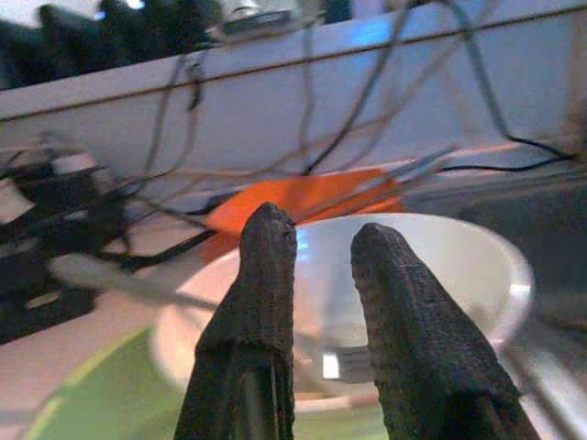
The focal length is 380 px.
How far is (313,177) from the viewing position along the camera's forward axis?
45.1 cm

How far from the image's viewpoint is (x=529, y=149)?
0.516 metres

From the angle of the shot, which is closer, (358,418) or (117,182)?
(358,418)

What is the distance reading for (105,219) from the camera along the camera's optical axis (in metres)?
0.524

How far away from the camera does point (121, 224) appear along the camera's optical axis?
546 mm

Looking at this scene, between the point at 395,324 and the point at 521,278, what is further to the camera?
the point at 521,278

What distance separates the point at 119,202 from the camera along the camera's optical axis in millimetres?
559

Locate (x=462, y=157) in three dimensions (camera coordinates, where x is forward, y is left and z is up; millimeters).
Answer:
(532, -239, 97)

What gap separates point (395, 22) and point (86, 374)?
1.619 ft

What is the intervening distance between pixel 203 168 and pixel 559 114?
0.512m

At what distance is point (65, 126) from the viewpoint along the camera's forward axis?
577mm

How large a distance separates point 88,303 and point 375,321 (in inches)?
13.75

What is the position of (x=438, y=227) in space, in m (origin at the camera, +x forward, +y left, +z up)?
(0.206, -0.079, -0.002)

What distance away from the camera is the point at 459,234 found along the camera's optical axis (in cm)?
19.2

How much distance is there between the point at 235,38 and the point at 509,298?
0.464m

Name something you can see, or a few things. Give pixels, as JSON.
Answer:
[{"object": "grey utensil handle", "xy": [102, 275]}]

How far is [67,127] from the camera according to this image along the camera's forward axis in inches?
22.70

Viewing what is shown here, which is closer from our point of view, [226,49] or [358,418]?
[358,418]
